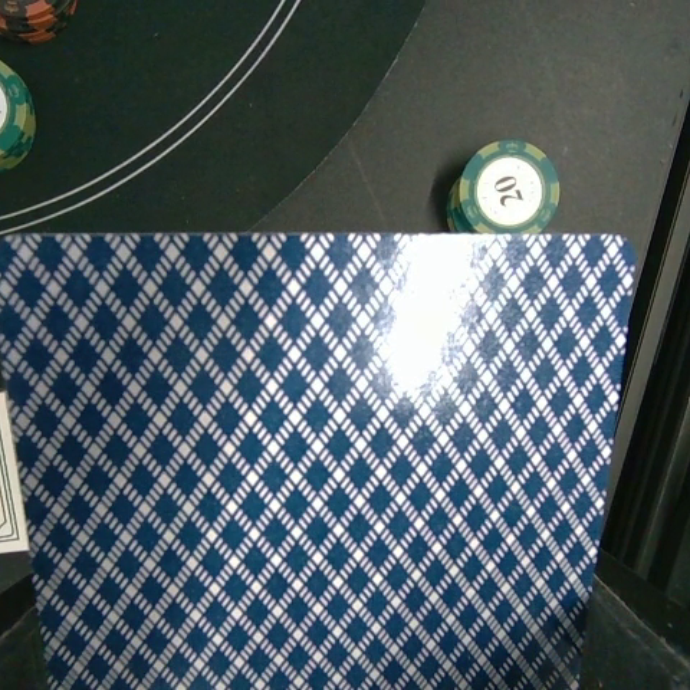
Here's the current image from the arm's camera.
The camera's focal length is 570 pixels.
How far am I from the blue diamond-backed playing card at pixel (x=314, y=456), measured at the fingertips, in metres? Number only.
0.046
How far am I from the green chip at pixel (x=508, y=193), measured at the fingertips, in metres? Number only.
0.169
